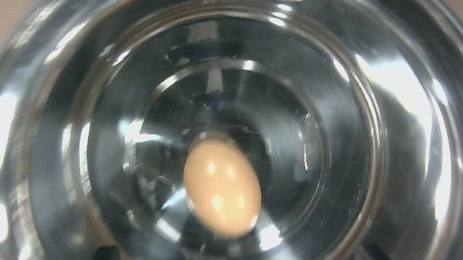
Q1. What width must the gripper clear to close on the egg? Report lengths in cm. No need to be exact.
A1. 5 cm

